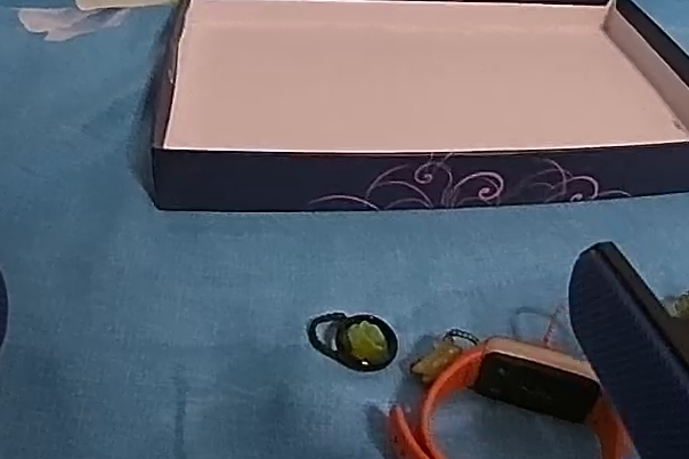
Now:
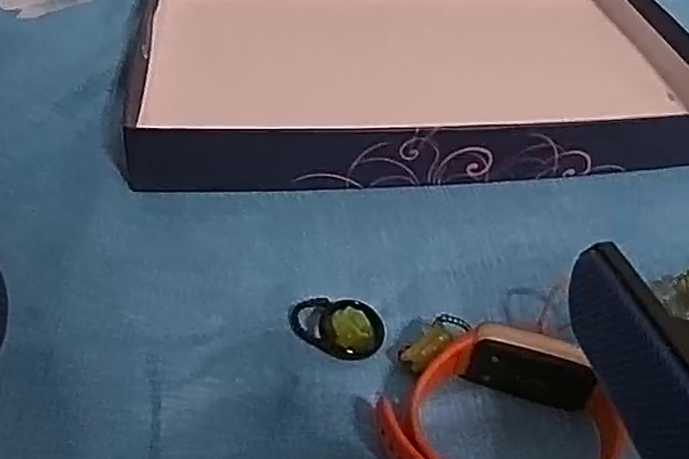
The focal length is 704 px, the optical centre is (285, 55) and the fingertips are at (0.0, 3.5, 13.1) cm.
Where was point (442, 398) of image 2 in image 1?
[452, 407]
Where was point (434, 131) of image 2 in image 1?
[448, 156]
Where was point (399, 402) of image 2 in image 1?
[411, 411]
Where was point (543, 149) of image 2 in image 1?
[552, 174]
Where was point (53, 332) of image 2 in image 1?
[70, 339]
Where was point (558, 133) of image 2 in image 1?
[567, 158]
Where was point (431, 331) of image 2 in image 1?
[442, 345]
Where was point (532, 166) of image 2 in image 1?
[541, 190]
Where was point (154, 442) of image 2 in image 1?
[179, 446]
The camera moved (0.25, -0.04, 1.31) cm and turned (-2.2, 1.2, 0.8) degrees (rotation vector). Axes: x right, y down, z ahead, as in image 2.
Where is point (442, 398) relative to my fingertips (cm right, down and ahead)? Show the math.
In image 1: (452, 407)
Lens distortion: too large to triangulate
Estimated depth ≈ 19.6 cm
Right of the camera ≈ 4.9 cm
Down from the camera ≈ 10.6 cm
From the fingertips = (right, down, depth) - fingertips = (4.9, 10.6, 19.6) - (0.0, 3.5, 13.1) = (4.9, 7.1, 6.5) cm
Between the fingers? no
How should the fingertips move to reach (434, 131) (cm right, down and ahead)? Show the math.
In image 1: (448, 156)
Lens distortion: small
Without the rotation = (448, 156) rotated by (2.2, -1.2, -0.8) degrees = (433, 126)
Shift in y = 126 - 131 = -5 px, too small to triangulate
Estimated depth ≈ 27.3 cm
Right of the camera = (x - centre x) × depth / focal length = (434 - 285) × 27.3 / 704 = 5.8 cm
Down from the camera = (y - centre y) × depth / focal length = (131 - 55) × 27.3 / 704 = 2.9 cm
From the fingertips = (right, down, depth) - fingertips = (5.8, 2.9, 27.3) - (0.0, 3.5, 13.1) = (5.8, -0.6, 14.2) cm
Between the fingers? no
